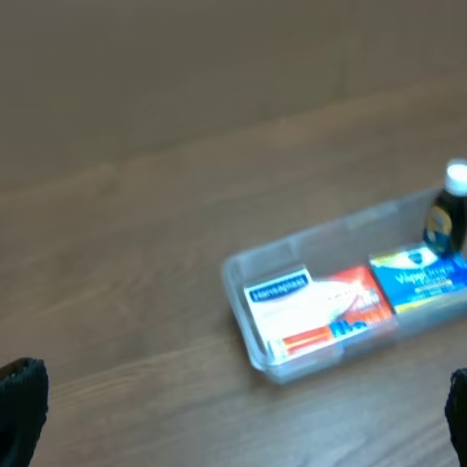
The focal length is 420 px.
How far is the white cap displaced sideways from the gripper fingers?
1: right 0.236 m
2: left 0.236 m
1

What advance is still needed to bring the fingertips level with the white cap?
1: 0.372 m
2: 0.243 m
1

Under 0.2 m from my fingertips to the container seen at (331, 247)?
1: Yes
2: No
2

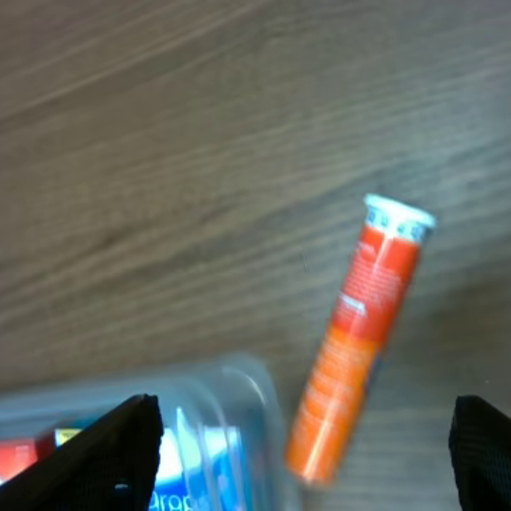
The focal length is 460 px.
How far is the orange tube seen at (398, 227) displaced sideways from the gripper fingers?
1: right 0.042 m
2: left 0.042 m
1

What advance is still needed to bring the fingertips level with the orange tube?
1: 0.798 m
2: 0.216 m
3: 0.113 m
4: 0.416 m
3

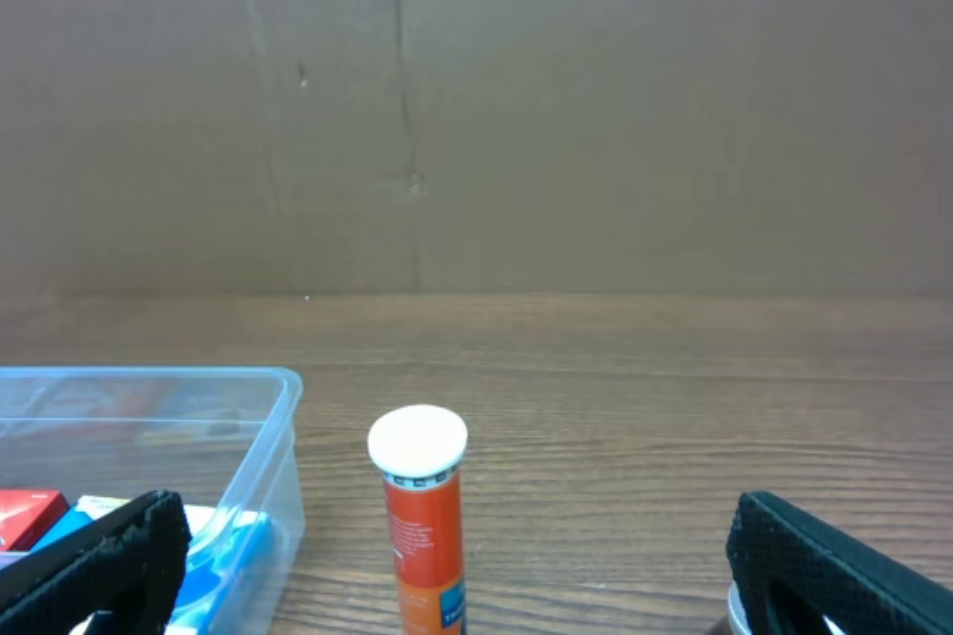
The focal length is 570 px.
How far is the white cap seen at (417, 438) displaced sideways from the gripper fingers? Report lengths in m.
left 0.012 m

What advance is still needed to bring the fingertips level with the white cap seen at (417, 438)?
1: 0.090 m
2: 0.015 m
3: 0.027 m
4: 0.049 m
1

